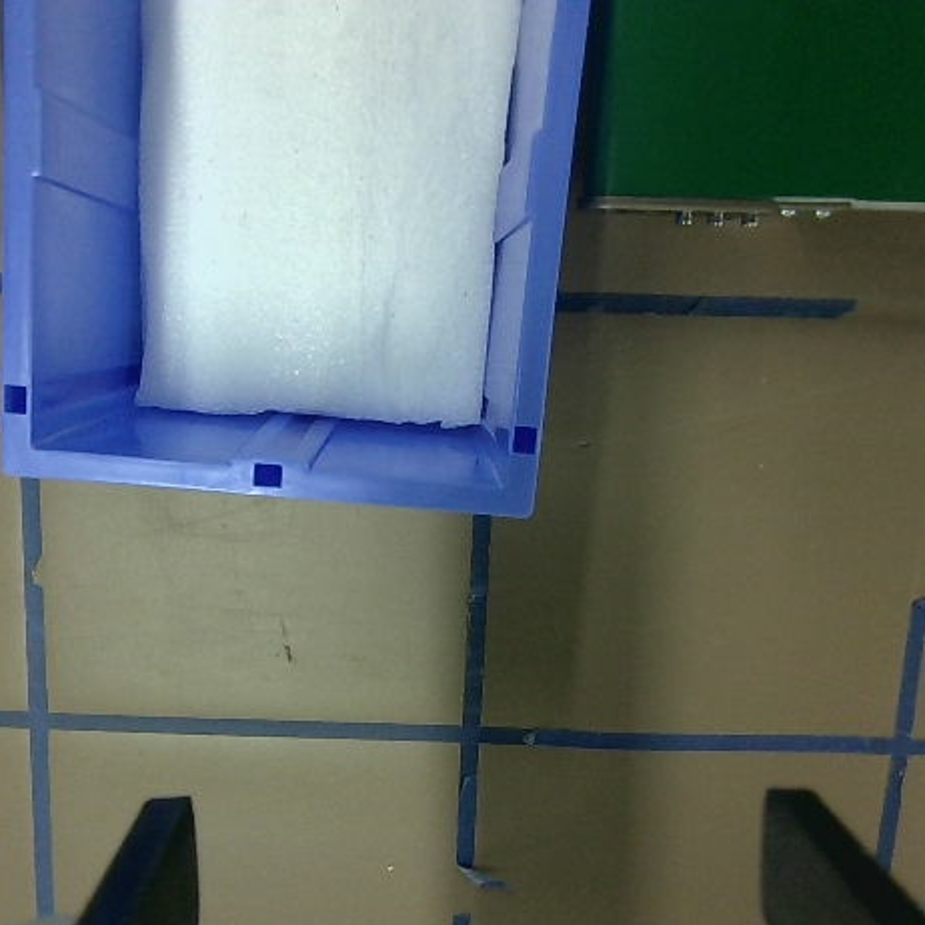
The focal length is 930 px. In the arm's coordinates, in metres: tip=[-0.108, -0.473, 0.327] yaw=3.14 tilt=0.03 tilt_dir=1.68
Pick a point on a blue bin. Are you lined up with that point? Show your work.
Blue bin: at (71, 419)
Where the gripper would land: (425, 501)
Offset right in the image ~ -0.147 m
Offset up in the image ~ 0.055 m
Image right, in the arm's axes = (cos(yaw), sin(yaw)) = (cos(3.14), sin(3.14)) = (-1.000, 0.002)
Image up, in the arm's axes = (-sin(yaw), cos(yaw)) = (-0.002, -1.000)
Move = offset right * image right + offset up * image up = -0.147 * (-1.000, 0.002) + 0.055 * (-0.002, -1.000) = (0.147, -0.055) m
Target = tip + move = (-0.108, -0.473) + (0.147, -0.055) = (0.039, -0.528) m
Length of the move = sqrt(0.147**2 + (-0.055)**2) = 0.157 m
Lined up (within 0.02 m)? 0.157 >= 0.02, so no
